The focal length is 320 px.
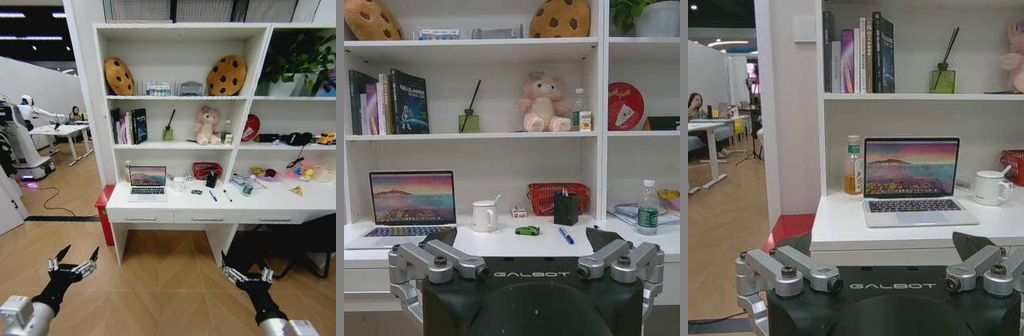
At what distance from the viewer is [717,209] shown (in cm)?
309.5

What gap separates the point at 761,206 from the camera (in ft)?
10.400

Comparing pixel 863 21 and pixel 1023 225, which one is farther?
pixel 863 21

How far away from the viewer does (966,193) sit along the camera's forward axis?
1.103m

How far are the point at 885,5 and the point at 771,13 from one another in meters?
0.423

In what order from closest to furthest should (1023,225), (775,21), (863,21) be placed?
(1023,225) < (863,21) < (775,21)

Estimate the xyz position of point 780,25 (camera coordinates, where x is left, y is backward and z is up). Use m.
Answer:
(0.281, -1.176, 0.536)

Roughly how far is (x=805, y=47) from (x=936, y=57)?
1.668 feet

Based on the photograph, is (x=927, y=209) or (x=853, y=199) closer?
(x=927, y=209)

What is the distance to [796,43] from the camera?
1.192 metres

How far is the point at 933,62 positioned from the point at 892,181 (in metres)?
0.538

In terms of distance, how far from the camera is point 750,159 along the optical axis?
539.1 cm

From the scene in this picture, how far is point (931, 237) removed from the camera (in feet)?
2.500

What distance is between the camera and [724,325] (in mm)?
1559

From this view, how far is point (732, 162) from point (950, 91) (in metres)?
4.611

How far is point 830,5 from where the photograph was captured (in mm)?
1135

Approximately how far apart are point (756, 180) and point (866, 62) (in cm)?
342.0

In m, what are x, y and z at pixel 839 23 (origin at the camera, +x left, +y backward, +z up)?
(0.061, -1.167, 0.540)

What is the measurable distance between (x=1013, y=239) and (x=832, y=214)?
1.602ft

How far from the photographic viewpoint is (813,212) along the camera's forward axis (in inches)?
53.01

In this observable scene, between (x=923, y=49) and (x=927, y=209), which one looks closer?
(x=927, y=209)

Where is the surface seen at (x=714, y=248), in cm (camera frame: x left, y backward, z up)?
(103.7, -233.1, -59.4)

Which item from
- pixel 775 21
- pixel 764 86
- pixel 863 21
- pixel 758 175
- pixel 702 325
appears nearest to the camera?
pixel 863 21
